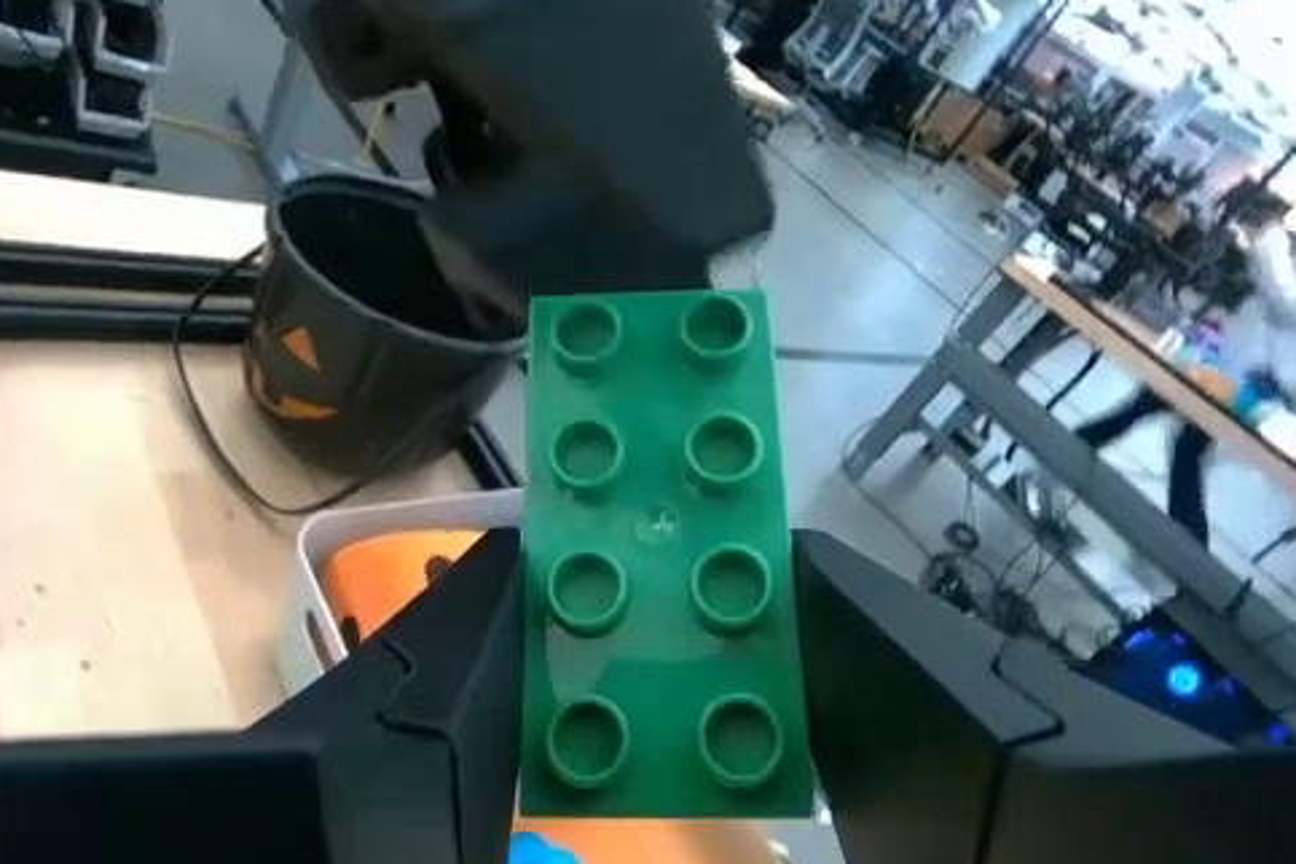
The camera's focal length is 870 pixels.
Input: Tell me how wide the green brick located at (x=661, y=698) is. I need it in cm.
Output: about 3.0 cm
